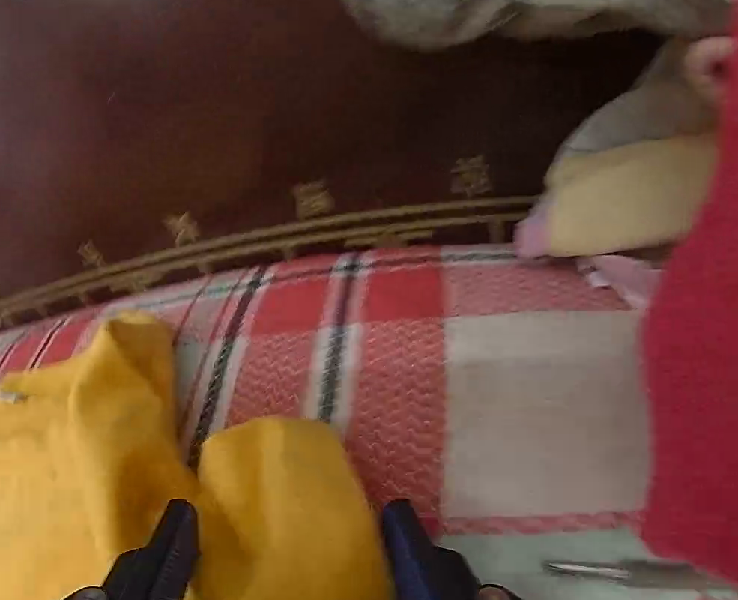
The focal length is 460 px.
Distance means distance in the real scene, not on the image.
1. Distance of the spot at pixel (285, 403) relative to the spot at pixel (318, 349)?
1.1 inches
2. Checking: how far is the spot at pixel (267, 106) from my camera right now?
7.6 inches
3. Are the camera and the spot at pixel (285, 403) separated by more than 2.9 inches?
yes
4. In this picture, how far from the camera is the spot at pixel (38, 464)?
6.5 inches
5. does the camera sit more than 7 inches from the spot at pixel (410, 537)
no
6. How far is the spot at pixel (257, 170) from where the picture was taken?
8.5 inches
